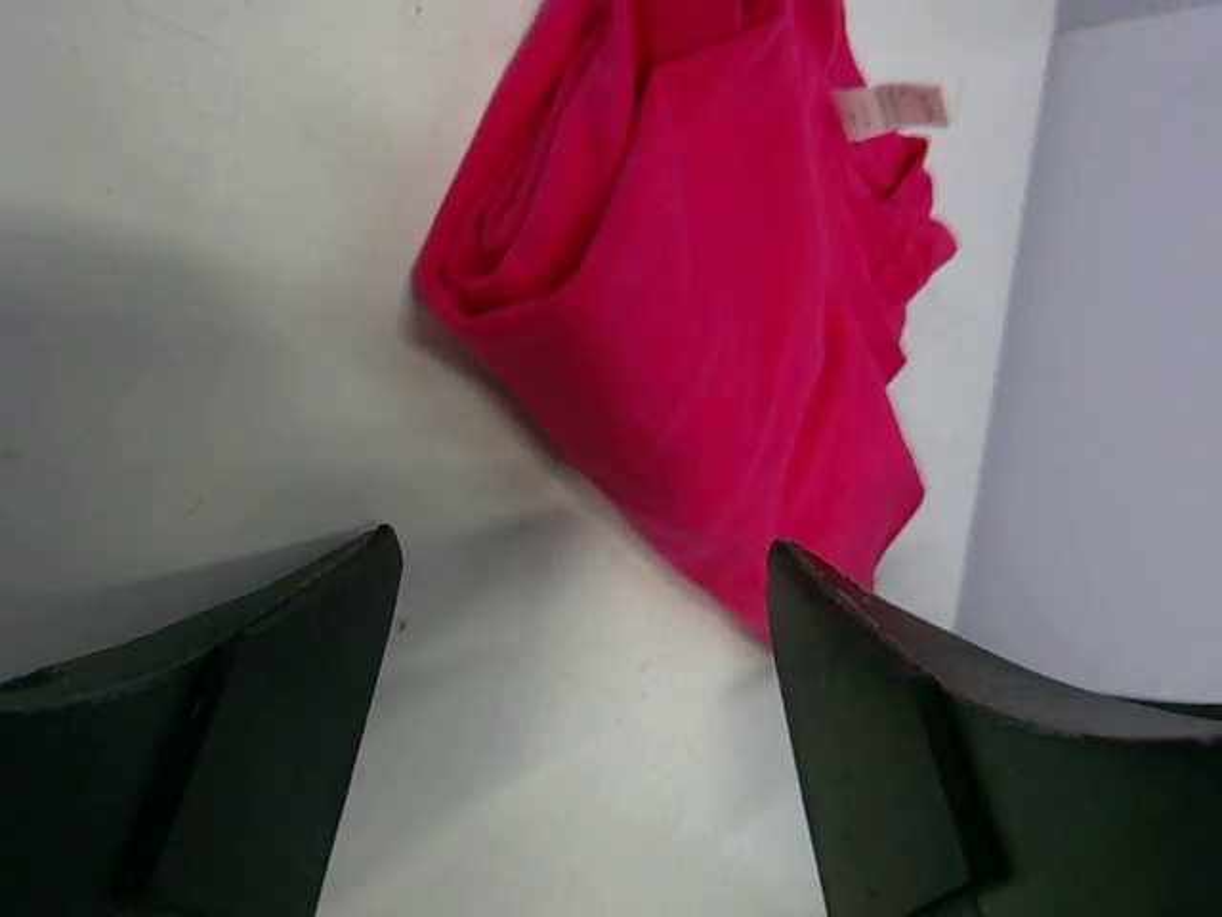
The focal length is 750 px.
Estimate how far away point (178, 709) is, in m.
0.08
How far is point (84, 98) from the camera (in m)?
0.10
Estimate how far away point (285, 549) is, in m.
0.14
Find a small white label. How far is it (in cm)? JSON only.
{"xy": [871, 109], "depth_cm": 26.9}
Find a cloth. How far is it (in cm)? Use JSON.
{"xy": [669, 253], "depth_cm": 15.6}
